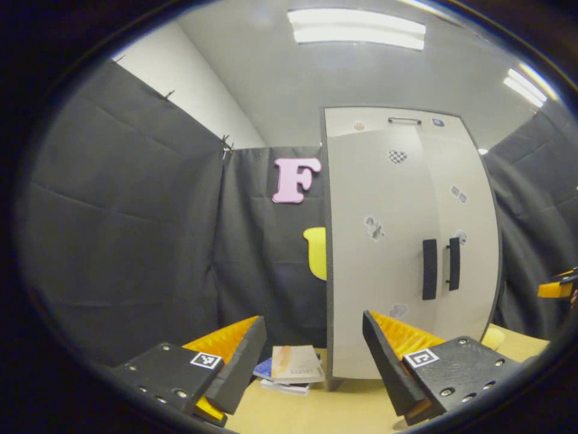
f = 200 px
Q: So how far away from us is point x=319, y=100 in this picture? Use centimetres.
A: about 175.3 centimeters
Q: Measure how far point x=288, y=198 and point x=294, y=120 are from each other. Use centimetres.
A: about 168.5 centimeters
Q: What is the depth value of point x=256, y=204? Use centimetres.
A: about 101.1 centimeters
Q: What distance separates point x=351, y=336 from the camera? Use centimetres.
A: about 35.2 centimeters
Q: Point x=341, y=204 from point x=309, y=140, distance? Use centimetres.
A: about 245.4 centimeters
